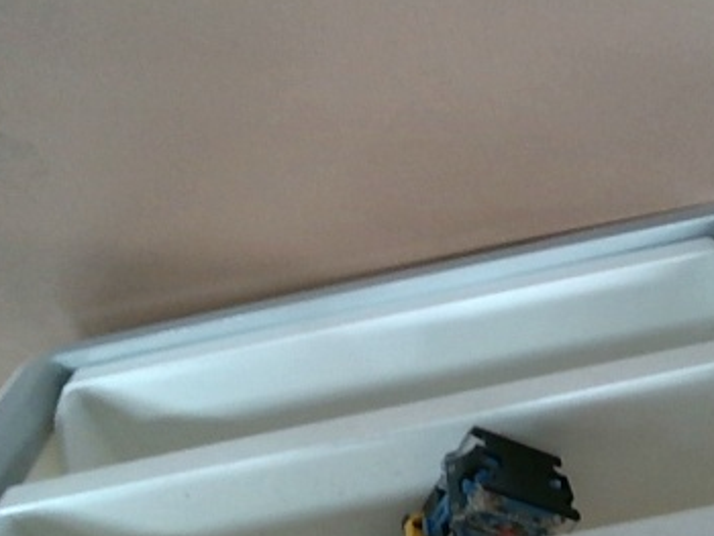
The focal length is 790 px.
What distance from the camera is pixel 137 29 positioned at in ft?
0.914

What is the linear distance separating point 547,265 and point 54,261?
7.37 inches

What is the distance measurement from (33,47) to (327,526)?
18.5 cm

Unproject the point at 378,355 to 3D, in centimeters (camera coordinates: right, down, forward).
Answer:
(0.9, 3.4, 30.1)

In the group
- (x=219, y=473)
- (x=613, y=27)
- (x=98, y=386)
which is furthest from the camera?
(x=98, y=386)

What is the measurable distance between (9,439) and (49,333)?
0.062 m

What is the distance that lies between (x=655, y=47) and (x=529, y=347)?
11.6 centimetres

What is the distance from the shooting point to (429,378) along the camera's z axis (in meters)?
0.304

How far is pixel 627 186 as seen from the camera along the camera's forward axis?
0.949 ft

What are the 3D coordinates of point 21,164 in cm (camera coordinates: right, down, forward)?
(-11.7, -3.6, 30.3)

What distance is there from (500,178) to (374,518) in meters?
0.130

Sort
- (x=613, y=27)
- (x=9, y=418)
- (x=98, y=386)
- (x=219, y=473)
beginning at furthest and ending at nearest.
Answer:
(x=98, y=386)
(x=9, y=418)
(x=613, y=27)
(x=219, y=473)

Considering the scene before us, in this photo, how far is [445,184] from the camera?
29.5 cm

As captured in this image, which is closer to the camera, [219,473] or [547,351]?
[219,473]

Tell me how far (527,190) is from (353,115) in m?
0.069

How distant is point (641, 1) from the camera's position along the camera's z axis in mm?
261

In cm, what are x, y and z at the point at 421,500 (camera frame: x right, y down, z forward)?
(2.0, 7.4, 24.7)

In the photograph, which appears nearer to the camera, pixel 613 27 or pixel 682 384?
pixel 682 384

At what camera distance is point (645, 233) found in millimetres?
284

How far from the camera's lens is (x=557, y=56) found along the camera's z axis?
271 mm

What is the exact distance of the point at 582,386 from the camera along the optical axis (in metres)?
0.224

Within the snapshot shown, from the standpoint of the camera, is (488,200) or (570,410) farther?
(488,200)

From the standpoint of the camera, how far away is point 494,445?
22.7 centimetres
